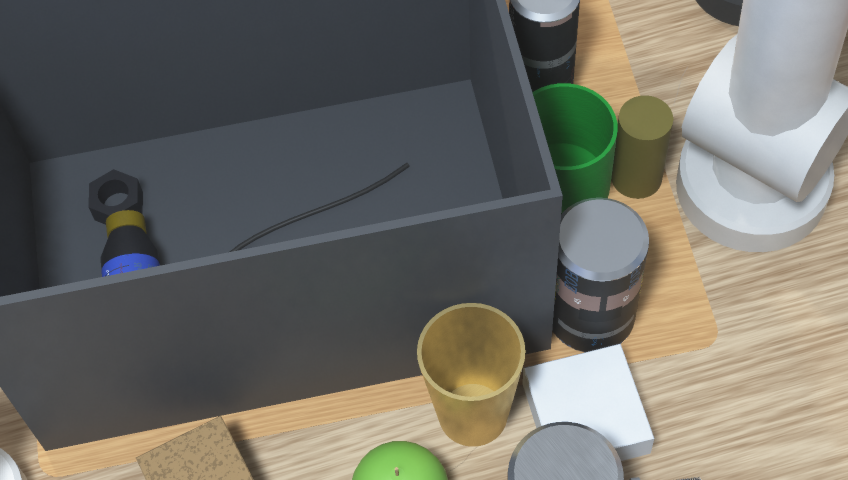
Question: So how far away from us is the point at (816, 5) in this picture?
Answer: Maybe 89.6 centimetres.

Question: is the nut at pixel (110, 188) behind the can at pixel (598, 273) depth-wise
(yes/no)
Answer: Yes

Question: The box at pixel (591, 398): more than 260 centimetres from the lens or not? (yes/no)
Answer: No

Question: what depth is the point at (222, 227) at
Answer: 116.9 centimetres or so.

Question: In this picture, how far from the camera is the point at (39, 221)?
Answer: Around 117.9 centimetres.

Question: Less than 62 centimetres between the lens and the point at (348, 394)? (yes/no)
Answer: No

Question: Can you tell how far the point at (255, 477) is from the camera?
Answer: I'd say 106.7 centimetres.

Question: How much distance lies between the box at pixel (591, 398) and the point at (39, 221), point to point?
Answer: Just about 46.1 centimetres.

